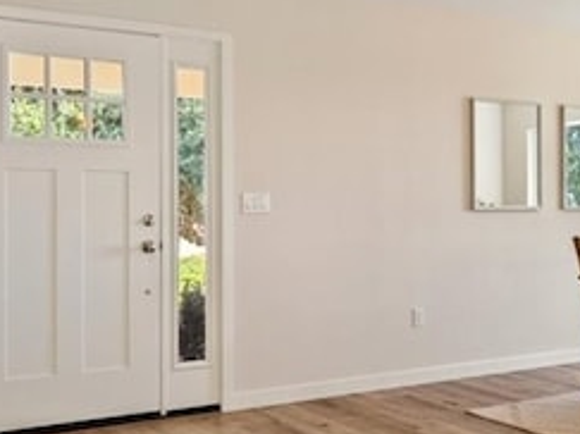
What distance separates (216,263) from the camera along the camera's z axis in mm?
4803

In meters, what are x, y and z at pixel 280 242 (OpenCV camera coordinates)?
(-0.04, 0.14, 4.96)

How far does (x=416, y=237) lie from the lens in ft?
17.6

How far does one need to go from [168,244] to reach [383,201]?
132cm

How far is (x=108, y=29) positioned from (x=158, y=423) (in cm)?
198

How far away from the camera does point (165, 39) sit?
472 centimetres

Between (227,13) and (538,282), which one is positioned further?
(538,282)

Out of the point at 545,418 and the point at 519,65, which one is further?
the point at 519,65

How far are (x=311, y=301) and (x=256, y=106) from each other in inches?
44.8

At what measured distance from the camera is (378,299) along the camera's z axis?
5240 mm

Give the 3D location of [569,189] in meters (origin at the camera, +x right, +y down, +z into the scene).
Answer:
(1.95, -0.19, 5.93)

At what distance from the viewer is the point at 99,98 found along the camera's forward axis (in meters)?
4.59

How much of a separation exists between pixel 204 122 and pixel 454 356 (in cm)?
214

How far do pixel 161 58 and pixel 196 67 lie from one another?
0.64 feet

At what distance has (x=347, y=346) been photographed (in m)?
5.14

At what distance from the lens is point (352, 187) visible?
516 cm

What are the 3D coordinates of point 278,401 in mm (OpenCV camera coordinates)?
(-51, 1021, 4922)

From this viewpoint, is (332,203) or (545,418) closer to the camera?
(545,418)

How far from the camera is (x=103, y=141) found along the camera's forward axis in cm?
459

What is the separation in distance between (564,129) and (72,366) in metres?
3.49

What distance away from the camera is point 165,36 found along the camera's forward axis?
4.72 m
